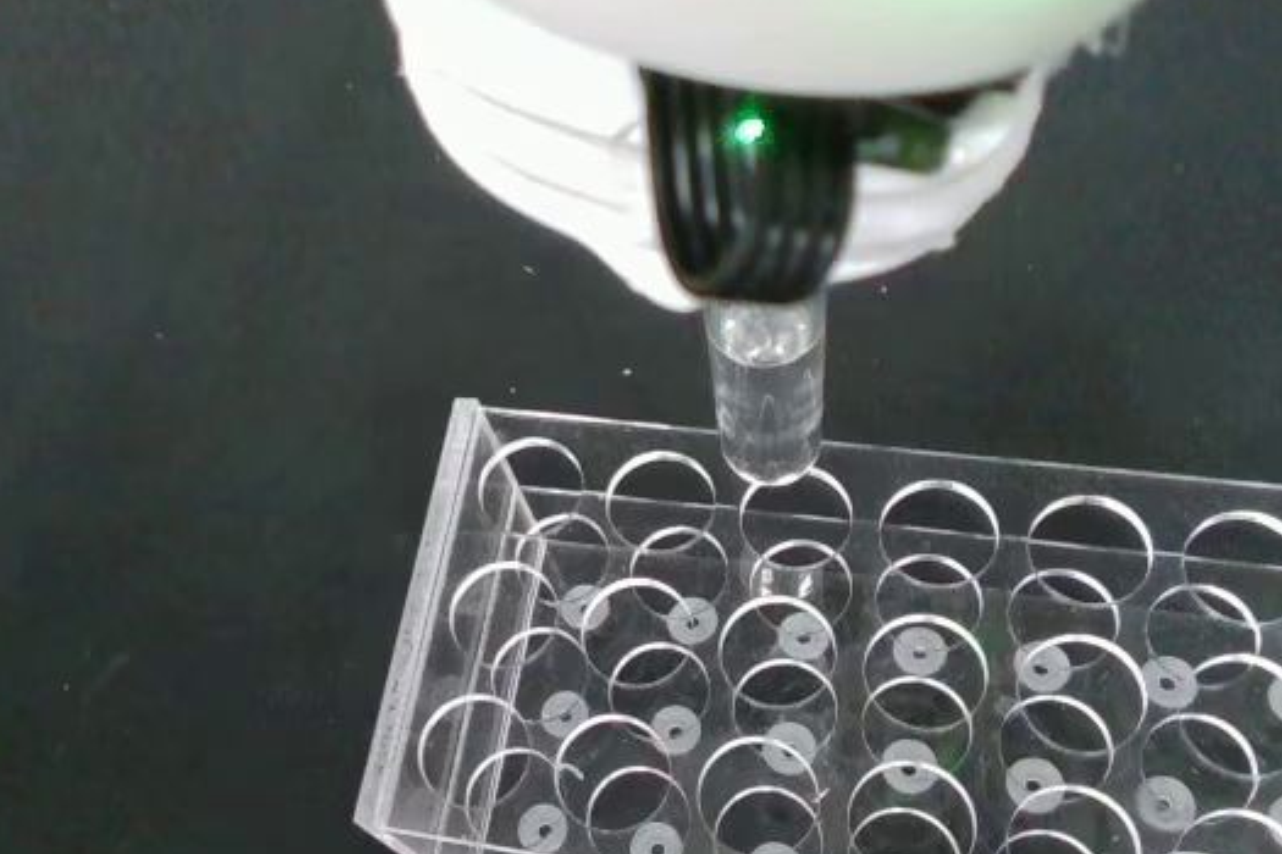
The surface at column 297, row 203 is 0.0 cm above the work surface.
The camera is 31.3 cm above the work surface.
